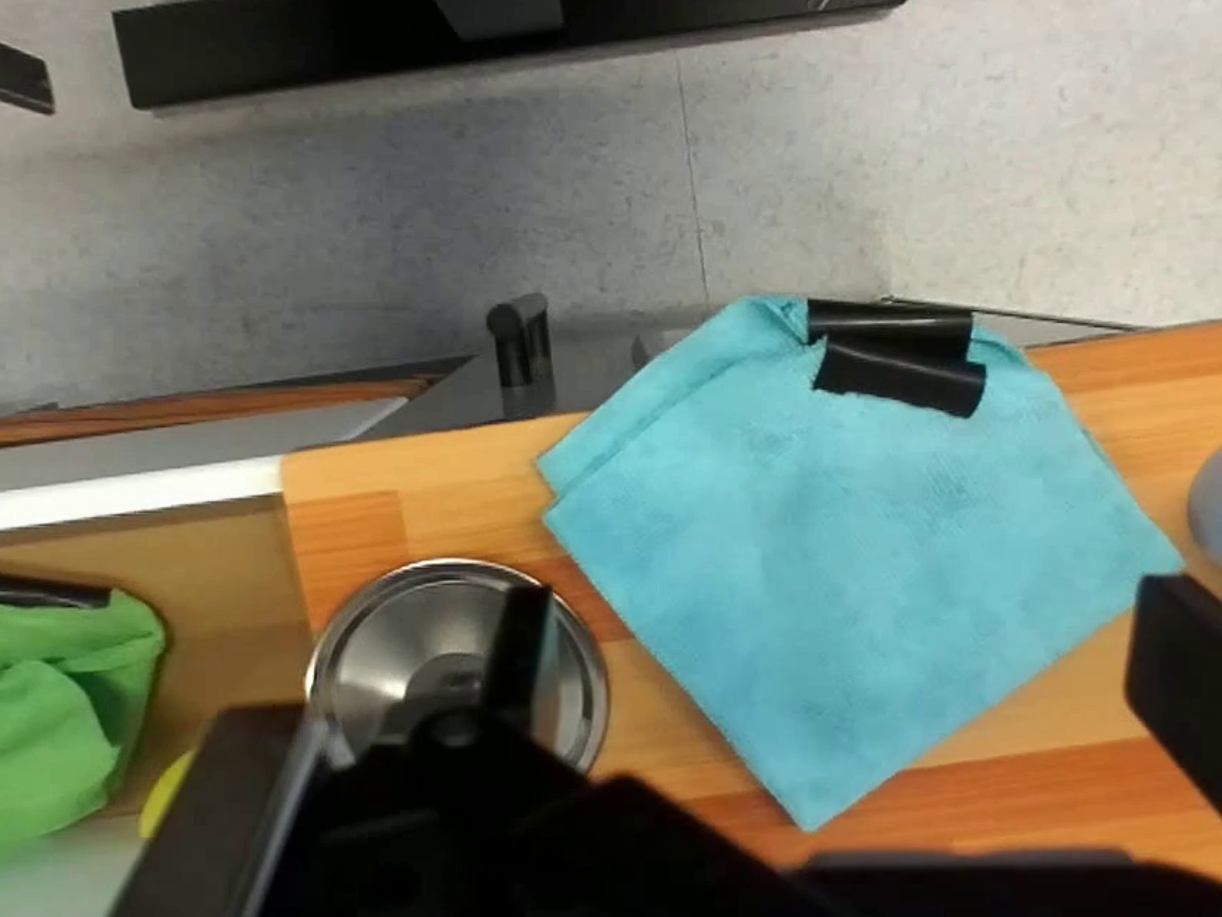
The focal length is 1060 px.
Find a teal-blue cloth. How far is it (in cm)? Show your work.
Location: (859, 554)
Edge pixels: (655, 656), (1042, 373)
Apparent size = sqrt((1042 - 655)^2 + (656 - 373)^2) = 479 px
Actual size ≈ 15.5 cm
Distance = focal length * actual size / apparent size = 1060 * 15.5 / 479 = 34.3 cm
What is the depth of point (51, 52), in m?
0.83
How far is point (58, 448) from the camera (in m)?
0.50
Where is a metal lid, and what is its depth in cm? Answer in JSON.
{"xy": [401, 651], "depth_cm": 35.3}
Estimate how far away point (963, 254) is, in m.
0.90
